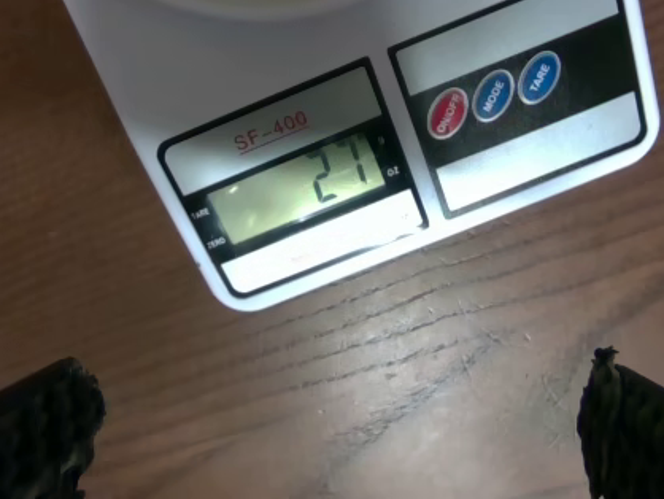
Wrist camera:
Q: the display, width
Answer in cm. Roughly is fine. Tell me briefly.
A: roughly 2cm
